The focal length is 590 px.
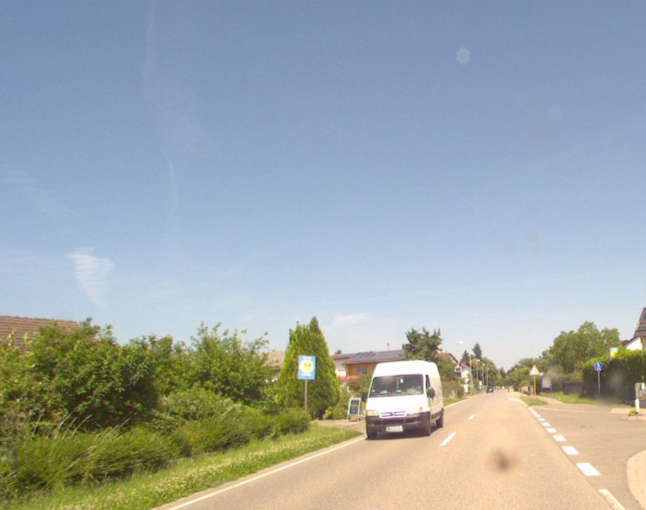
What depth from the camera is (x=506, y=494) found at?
733 centimetres

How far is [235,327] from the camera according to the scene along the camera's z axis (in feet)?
64.2

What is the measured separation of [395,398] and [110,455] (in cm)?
924

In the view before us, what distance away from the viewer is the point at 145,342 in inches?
525

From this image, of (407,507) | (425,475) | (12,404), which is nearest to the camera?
(407,507)

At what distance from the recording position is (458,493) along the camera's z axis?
7.65 m

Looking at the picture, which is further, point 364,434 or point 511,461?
point 364,434

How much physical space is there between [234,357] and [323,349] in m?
15.4

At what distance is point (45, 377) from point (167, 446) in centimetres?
245

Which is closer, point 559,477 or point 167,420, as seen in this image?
point 559,477

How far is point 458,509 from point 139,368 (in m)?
8.33

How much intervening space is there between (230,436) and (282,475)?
5030mm

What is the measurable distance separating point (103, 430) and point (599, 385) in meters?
37.2

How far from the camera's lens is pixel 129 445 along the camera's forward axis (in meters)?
12.0

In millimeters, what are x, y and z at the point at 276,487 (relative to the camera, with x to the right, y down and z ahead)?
(-747, 3603, 9494)

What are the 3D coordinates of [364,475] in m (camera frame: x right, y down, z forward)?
(0.66, 3.71, 10.09)

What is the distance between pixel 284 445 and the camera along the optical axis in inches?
614

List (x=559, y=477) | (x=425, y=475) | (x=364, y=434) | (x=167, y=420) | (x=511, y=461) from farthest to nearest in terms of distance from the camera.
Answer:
(x=364, y=434)
(x=167, y=420)
(x=511, y=461)
(x=425, y=475)
(x=559, y=477)

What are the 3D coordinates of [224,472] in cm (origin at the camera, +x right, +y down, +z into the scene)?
(-179, 399, 1145)

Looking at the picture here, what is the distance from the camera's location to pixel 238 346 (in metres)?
19.7

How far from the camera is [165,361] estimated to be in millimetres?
13287

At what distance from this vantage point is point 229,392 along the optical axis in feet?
63.4

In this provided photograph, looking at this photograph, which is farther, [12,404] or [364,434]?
[364,434]
